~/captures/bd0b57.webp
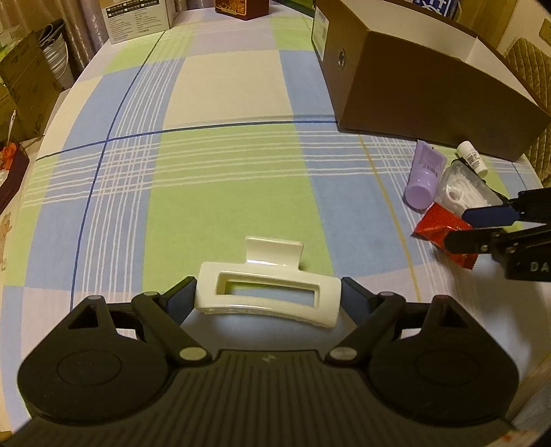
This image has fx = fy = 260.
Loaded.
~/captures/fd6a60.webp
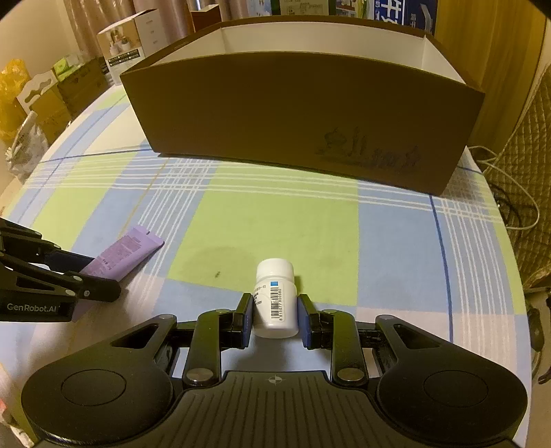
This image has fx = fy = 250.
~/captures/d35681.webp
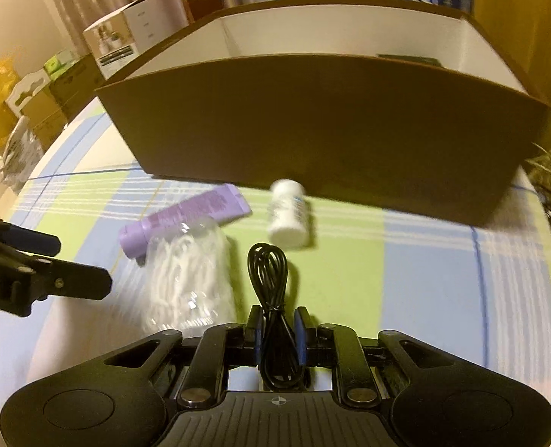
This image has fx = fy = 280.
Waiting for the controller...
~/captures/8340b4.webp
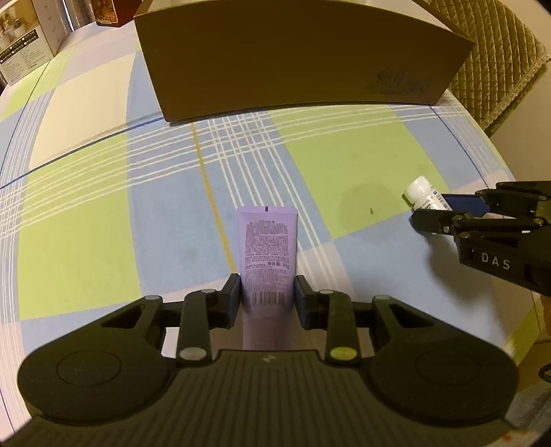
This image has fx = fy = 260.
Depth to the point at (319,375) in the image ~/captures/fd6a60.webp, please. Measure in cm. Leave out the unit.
5.7
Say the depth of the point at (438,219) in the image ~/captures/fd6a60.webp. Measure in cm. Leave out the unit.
20.0
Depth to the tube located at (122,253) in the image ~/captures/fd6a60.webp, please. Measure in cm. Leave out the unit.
19.6
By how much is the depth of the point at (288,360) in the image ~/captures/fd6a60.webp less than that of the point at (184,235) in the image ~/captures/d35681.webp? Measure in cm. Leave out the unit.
5.2
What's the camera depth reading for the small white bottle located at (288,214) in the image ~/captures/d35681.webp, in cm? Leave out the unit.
19.1
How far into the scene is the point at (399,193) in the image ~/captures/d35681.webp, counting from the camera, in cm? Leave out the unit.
18.9
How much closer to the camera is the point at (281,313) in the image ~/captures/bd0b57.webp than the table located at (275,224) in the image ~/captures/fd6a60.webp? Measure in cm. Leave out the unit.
8.0
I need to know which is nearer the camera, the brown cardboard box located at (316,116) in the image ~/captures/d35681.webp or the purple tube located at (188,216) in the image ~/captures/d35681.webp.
brown cardboard box
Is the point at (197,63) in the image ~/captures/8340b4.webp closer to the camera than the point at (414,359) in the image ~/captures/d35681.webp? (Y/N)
N
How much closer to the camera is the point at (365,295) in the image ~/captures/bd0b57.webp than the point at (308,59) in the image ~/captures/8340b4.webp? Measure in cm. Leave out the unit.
8.1
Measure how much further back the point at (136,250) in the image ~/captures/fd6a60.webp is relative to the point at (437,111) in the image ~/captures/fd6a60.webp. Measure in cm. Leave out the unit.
5.8
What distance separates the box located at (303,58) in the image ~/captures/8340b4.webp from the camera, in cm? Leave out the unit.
18.9
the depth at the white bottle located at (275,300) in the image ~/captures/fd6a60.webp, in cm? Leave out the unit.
13.2
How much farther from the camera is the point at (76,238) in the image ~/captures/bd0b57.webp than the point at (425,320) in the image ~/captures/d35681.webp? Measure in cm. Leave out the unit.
4.0
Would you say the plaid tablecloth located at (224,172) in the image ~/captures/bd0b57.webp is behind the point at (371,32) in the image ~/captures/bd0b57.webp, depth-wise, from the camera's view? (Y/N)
Y
